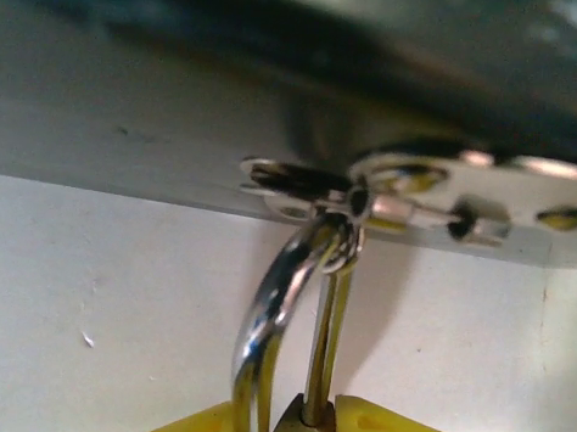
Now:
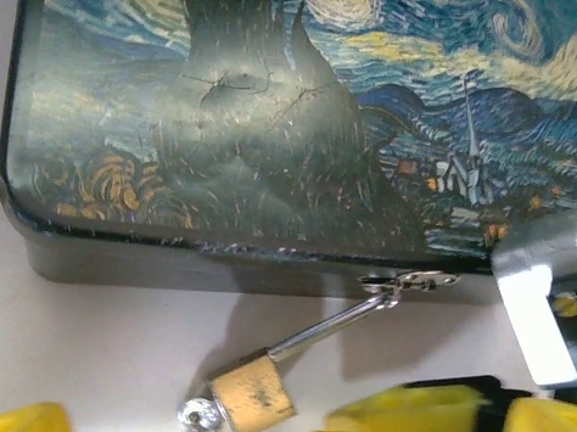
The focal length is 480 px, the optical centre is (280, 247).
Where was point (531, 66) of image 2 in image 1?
out of view
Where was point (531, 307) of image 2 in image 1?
moved
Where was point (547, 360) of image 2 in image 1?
moved
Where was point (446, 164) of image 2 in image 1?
out of view
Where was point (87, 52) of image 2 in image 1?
out of view
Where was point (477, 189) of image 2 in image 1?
out of view
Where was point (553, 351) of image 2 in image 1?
moved
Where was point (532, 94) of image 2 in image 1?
out of view
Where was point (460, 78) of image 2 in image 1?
out of view
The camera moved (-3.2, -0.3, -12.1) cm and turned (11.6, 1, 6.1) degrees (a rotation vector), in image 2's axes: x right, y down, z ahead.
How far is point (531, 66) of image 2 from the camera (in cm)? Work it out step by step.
Same point in image 1: out of view, so can't triangulate
Depth by eye ≈ 18.7 cm
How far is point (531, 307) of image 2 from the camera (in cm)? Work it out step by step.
Same point in image 1: it moved, so can't triangulate
Depth by eye ≈ 12.0 cm
